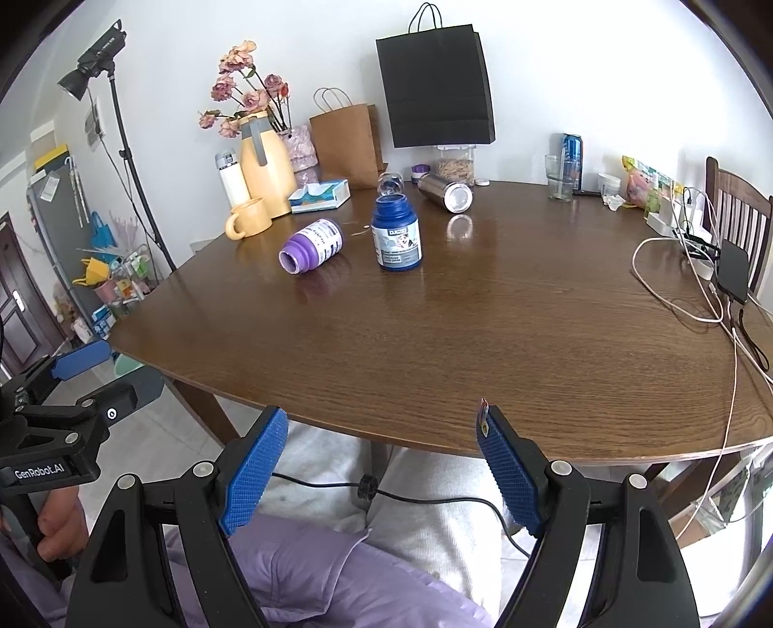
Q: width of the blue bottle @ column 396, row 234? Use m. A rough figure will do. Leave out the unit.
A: 0.06
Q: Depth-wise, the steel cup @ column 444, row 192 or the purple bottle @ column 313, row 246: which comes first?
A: purple bottle
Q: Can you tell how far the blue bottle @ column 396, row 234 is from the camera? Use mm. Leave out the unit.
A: 352
